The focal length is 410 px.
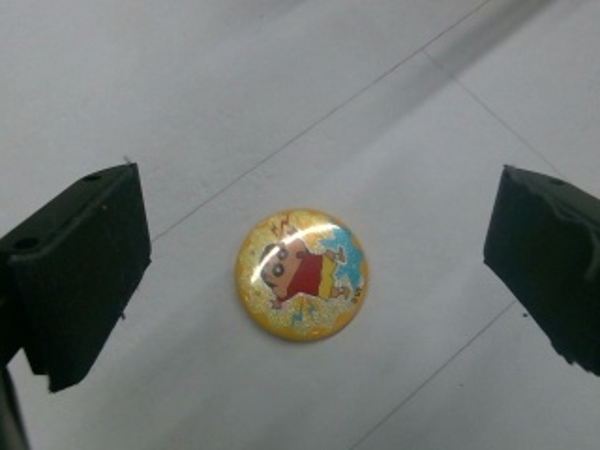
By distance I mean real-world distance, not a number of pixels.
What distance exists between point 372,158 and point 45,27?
0.508 feet

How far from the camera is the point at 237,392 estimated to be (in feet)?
0.422

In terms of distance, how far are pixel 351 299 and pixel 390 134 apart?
0.065m

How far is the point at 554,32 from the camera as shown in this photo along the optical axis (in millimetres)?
167

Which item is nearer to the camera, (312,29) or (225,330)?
(225,330)

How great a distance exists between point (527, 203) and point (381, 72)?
0.327 ft

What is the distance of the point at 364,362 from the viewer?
0.130m

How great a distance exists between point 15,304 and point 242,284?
0.253ft

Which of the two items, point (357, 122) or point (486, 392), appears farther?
point (357, 122)

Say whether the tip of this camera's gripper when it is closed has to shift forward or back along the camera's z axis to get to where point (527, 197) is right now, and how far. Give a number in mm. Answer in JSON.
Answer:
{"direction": "back", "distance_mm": 25}

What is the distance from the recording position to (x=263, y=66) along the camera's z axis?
166 mm

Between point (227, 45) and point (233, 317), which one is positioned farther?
point (227, 45)

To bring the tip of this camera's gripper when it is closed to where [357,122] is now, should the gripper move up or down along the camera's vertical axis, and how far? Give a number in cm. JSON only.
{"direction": "up", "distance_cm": 3.5}

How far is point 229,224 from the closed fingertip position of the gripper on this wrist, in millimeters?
47

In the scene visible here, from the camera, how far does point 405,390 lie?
0.419 ft

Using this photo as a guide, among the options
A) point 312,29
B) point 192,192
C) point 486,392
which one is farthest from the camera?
point 312,29

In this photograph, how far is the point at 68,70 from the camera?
0.169 metres

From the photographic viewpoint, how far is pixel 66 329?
67 mm

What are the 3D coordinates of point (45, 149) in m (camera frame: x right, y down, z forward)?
(-0.100, -0.030, 0.157)

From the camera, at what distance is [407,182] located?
0.149 m

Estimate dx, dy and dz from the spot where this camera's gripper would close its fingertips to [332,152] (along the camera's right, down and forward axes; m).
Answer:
(0.010, -0.022, 0.045)

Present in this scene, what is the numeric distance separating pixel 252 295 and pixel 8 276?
0.080 meters

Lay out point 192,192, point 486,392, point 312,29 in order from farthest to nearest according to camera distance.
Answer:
point 312,29
point 192,192
point 486,392

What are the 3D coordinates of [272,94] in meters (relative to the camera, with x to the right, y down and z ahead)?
(-0.011, -0.052, 0.162)

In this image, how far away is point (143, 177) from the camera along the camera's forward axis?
152 mm

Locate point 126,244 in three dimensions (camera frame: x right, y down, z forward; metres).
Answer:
(-0.037, 0.004, 0.085)

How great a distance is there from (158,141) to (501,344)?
0.141 metres
